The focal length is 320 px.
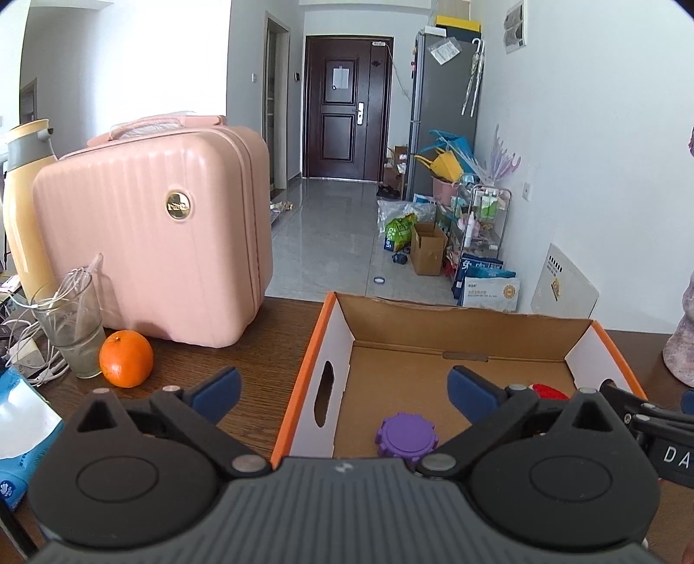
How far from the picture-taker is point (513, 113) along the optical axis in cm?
157.2

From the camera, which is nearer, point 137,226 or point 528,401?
point 528,401

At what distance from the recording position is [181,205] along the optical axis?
0.824ft

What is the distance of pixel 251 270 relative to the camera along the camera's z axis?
33.4 cm

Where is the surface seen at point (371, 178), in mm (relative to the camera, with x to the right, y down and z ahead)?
(375, -1549, 4380)

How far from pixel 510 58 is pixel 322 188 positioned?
2874 mm

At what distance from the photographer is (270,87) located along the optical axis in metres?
3.031

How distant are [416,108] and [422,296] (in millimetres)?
1645

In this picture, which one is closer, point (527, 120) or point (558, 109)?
point (558, 109)

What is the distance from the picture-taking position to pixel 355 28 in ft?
10.679

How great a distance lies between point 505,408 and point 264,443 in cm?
23.4

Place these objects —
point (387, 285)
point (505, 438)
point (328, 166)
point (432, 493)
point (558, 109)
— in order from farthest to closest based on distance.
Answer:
point (328, 166) → point (387, 285) → point (558, 109) → point (505, 438) → point (432, 493)

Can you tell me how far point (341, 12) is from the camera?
312.5 cm

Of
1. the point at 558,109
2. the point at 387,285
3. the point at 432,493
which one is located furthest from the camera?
the point at 387,285

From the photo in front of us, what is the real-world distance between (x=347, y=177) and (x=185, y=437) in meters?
4.648

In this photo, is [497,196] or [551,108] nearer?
[551,108]

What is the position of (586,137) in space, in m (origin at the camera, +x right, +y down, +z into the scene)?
(0.919, -0.579, 0.881)

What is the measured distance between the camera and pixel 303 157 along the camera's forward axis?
14.240ft

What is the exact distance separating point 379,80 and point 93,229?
14.463 ft

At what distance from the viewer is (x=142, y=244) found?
10.72 inches

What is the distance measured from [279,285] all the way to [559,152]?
1703mm

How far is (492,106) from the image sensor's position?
193.6cm

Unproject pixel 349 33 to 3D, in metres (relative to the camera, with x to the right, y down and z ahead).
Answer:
(0.055, -3.367, 3.303)
